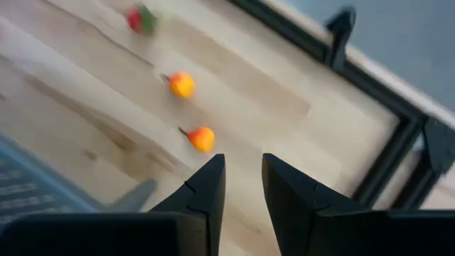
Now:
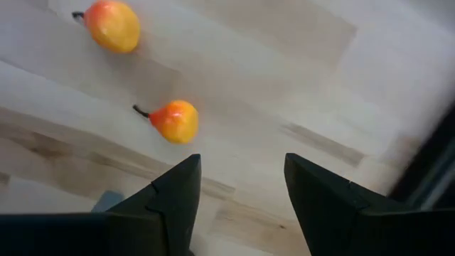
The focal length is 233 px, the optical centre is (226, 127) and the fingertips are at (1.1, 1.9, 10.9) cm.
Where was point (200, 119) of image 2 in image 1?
[215, 139]
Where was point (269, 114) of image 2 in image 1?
[256, 146]
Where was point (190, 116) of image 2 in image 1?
[210, 137]
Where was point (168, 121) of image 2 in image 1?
[198, 138]
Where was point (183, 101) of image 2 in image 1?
[208, 128]
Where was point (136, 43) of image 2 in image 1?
[191, 95]
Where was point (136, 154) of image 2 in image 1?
[172, 157]
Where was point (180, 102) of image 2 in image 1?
[207, 128]
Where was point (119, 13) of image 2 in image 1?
[186, 80]
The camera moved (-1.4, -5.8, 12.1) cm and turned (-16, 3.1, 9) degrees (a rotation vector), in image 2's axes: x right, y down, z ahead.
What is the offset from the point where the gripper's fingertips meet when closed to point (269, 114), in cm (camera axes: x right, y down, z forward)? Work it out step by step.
Match in image 1: (256, 146)
Lens distortion: small
Without the rotation = (256, 146) rotated by (16, -3.1, -9) degrees = (241, 77)
Parallax in y = 77 - 114 = -37 px
Pixels from centre = 77 - 127 = -50 px
Depth = (focal length × move down - pixels from centre × move ahead) / parallax = (233 × (-5.8) - (-50) × 12.1) / (-37) = (-1351.4 - (-605)) / (-37) = -746.4 / (-37) = 20.2 cm
Right of the camera = (x - centre x) × depth / focal length = (269 - 226) × 20.2 / 233 = 3.7 cm
Down from the camera = (y - centre y) × depth / focal length = (114 - 127) × 20.2 / 233 = -1.1 cm
From the fingertips = (right, down, depth) - fingertips = (3.7, -1.1, 20.2) - (1.1, 1.9, 10.9) = (2.6, -3.0, 9.3) cm
Between the fingers? no
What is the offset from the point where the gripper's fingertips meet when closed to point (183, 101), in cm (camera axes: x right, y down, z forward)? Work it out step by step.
Match in image 1: (208, 128)
Lens distortion: small
Without the rotation = (208, 128) rotated by (16, -3.1, -9) degrees = (189, 65)
Parallax in y = 65 - 101 = -36 px
Pixels from centre = 65 - 127 = -62 px
Depth = (focal length × move down - pixels from centre × move ahead) / parallax = (233 × (-5.8) - (-62) × 12.1) / (-36) = (-1351.4 - (-750.2)) / (-36) = -601.2 / (-36) = 16.7 cm
Right of the camera = (x - centre x) × depth / focal length = (183 - 226) × 16.7 / 233 = -3.1 cm
Down from the camera = (y - centre y) × depth / focal length = (101 - 127) × 16.7 / 233 = -1.9 cm
From the fingertips = (right, down, depth) - fingertips = (-3.1, -1.9, 16.7) - (1.1, 1.9, 10.9) = (-4.2, -3.8, 5.8) cm
Between the fingers? no
